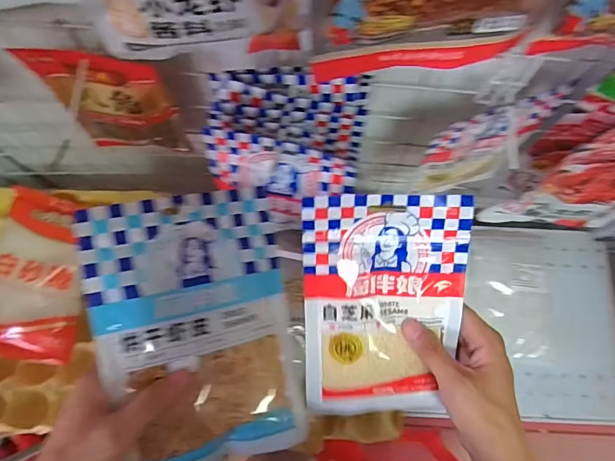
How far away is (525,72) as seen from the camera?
1.234ft

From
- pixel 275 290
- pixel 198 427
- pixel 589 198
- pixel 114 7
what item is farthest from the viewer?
pixel 589 198

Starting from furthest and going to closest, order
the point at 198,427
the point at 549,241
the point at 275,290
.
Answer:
the point at 549,241, the point at 275,290, the point at 198,427

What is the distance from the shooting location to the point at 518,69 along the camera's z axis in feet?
1.232

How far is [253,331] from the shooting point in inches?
14.24

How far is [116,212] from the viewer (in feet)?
1.128

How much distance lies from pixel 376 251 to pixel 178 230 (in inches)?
6.28

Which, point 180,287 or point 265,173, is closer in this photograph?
point 180,287

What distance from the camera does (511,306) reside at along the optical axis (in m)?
0.605

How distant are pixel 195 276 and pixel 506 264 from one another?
0.462 meters

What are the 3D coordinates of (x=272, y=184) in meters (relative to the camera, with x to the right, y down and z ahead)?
(-0.031, -0.040, 0.390)

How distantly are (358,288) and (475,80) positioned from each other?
233 millimetres

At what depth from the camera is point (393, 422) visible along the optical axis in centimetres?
54.7

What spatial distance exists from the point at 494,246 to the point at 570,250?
0.448 feet

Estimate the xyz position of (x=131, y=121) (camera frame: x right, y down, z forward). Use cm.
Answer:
(-18.4, -11.4, 46.3)

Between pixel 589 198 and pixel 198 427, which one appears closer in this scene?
pixel 198 427

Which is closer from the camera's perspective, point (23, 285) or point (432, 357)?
point (432, 357)

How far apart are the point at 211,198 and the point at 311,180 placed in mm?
86

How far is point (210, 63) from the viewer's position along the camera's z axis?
1.382 ft

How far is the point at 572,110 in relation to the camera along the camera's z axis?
412 mm

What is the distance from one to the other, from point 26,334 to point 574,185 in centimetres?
64.2

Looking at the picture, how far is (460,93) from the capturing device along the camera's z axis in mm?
442

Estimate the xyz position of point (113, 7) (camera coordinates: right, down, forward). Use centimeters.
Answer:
(-13.1, -15.0, 30.0)
